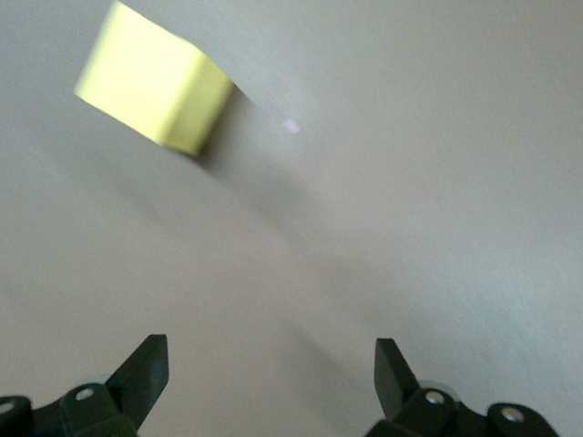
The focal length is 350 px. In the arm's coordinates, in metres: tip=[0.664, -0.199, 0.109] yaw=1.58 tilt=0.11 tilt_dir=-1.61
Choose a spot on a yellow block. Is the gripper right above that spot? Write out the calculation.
Yellow block: pixel (144, 75)
Going straight down, the gripper lands at: (298, 289)
Gap right in the picture ≈ -0.085 m
Gap up in the picture ≈ 0.150 m
Picture right, in the arm's axes = (cos(yaw), sin(yaw)) = (cos(1.58), sin(1.58)) = (-0.009, 1.000)
Picture up, in the arm's axes = (-sin(yaw), cos(yaw)) = (-1.000, -0.009)
Move = gap right * picture right + gap up * picture up = -0.085 * (-0.009, 1.000) + 0.150 * (-1.000, -0.009) = (-0.149, -0.086) m
Target = tip + move = (0.664, -0.199) + (-0.149, -0.086) = (0.515, -0.285) m
Distance to move = sqrt((-0.149)^2 + (-0.086)^2) = 0.172 m
Lined up (within 0.02 m)? 0.172 >= 0.02, so no
